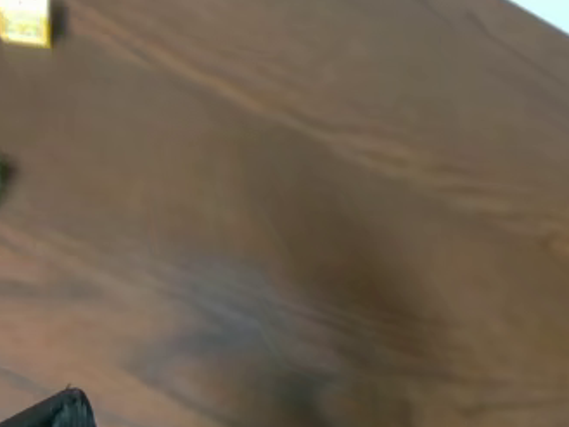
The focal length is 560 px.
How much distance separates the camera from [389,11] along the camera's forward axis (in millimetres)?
582

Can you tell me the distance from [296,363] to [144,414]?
97 millimetres

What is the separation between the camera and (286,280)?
39.4 centimetres

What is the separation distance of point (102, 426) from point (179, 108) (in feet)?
0.76

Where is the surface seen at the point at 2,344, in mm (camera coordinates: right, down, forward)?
(-152, 72, 326)

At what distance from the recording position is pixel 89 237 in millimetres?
370

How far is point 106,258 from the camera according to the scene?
366mm

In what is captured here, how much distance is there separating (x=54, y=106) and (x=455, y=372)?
1.113ft

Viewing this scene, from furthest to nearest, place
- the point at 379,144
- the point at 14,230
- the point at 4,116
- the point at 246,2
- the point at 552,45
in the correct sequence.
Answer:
1. the point at 552,45
2. the point at 246,2
3. the point at 379,144
4. the point at 4,116
5. the point at 14,230

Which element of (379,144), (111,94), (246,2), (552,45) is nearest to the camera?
(111,94)

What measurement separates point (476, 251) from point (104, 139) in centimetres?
30.1

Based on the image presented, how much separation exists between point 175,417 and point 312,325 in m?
0.10

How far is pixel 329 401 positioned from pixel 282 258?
0.342ft

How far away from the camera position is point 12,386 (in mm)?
318

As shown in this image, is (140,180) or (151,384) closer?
(151,384)

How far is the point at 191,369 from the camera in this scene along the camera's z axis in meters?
0.35

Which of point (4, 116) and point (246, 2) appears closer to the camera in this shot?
point (4, 116)

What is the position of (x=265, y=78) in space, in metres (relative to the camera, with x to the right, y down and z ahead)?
(-0.014, -0.113, 0.481)

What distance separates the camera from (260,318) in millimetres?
375

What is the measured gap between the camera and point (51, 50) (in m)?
0.43

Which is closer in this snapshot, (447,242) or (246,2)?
(447,242)

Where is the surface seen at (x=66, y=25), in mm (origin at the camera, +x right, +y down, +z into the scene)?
(-159, -140, 446)

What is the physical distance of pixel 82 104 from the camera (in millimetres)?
416
